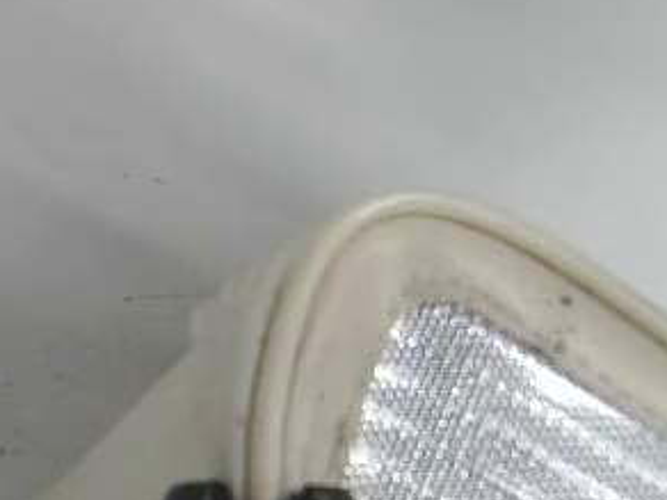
Judging by eye, the spot at pixel (224,49) is 321 mm from the camera.
Comparing how far the spot at pixel (12,371) and the spot at pixel (661,42) are from the camera, the farther is the spot at pixel (661,42).
In this image, the depth of the spot at pixel (46,44) is roughly 299 mm.
Judging by eye, the spot at pixel (275,183) is 310 mm from the camera.
The direct distance between the spot at pixel (12,371) and the spot at pixel (103,238) works out to 43 mm.
